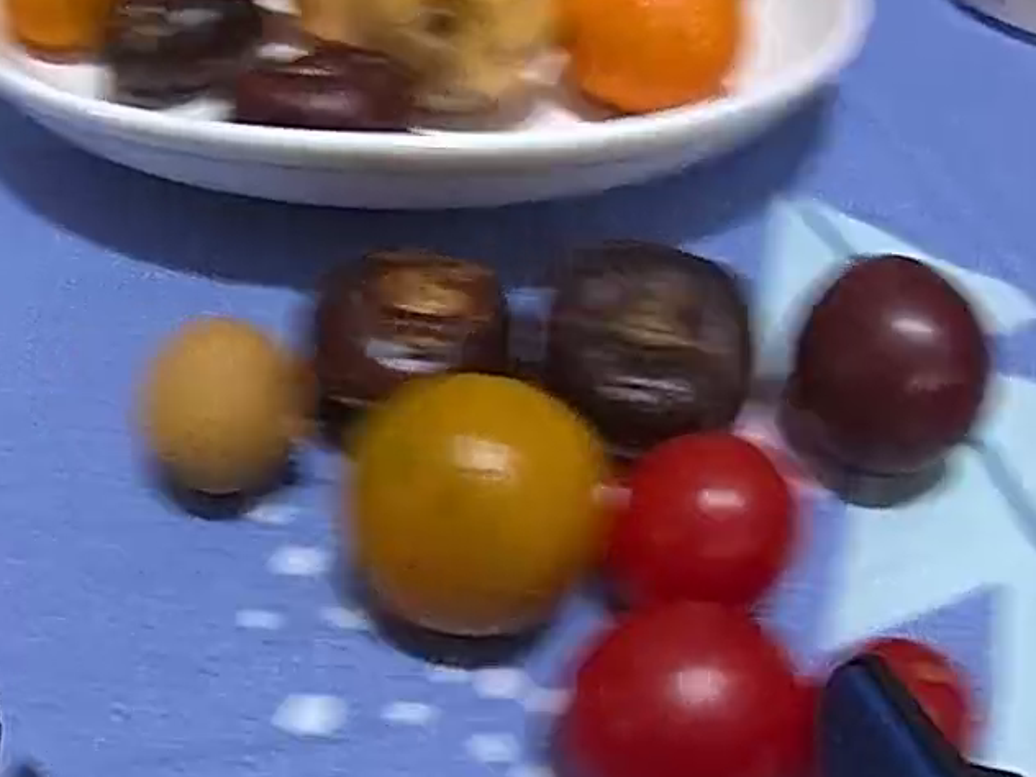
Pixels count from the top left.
If a curtain were drawn across the photo starting from the right edge, would the dark purple plum be hidden before the centre is?

yes

After a 180-degree roll of the camera about its lens axis, is the dark purple plum pictured to the right or left of the yellow-orange fruit at (x=479, y=527)?

left

Would a robot be mistaken if it reported that the yellow-orange fruit at (x=479, y=527) appears right of the small tan fruit at (x=220, y=404) in the camera image?

no

Which side edge of the image, right or left, would the small tan fruit at (x=220, y=404) reach first if pushed sideways along the shortest route out?

left

Starting a slow upward pan at the bottom of the picture, which would a viewer see before the other: the small tan fruit at (x=220, y=404) or the yellow-orange fruit at (x=479, y=527)?

the yellow-orange fruit

